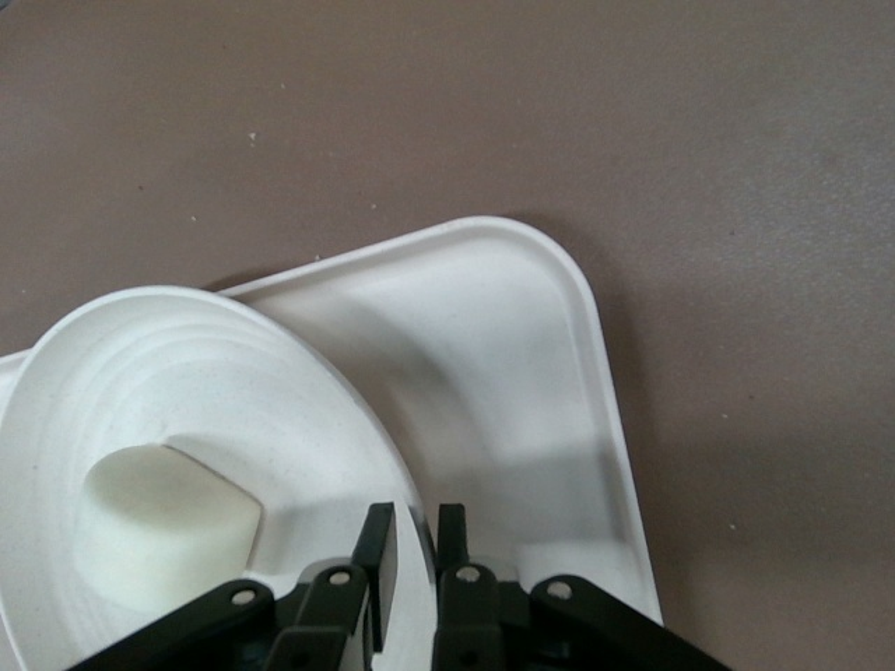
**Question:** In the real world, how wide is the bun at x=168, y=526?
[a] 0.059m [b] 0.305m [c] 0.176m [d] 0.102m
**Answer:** [a]

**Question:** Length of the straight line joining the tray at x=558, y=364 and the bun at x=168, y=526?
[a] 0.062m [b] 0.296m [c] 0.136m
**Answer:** [c]

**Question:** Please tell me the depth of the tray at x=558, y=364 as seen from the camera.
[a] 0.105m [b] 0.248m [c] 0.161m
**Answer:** [c]

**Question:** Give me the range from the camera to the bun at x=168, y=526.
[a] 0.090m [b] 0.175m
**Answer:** [b]

